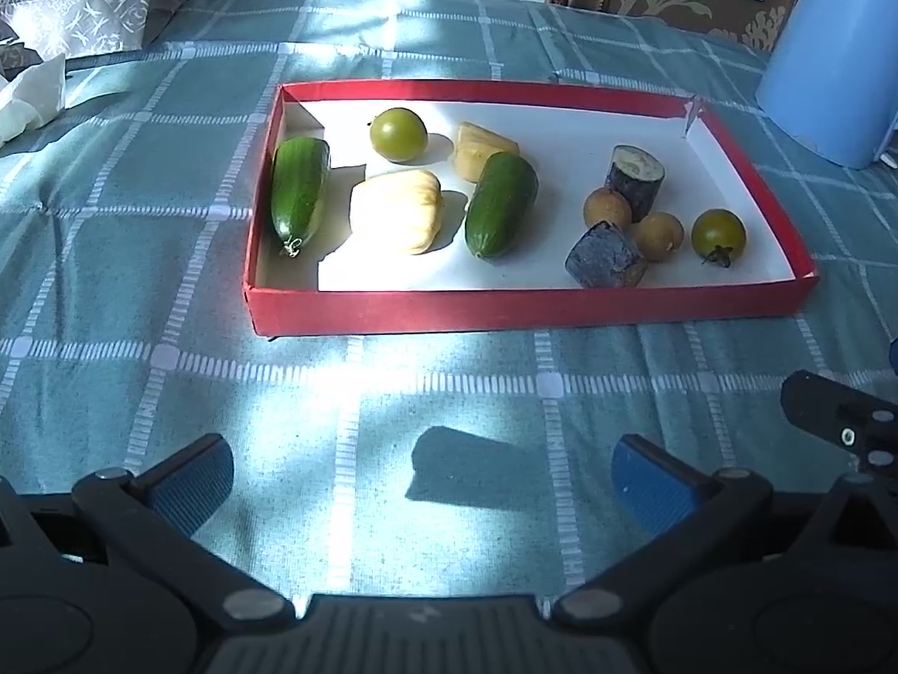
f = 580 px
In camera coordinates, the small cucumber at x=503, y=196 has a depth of 11.7in.
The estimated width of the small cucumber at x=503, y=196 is 1.2in.
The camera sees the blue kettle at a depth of 15.1in.
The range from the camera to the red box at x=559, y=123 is 15.5in.
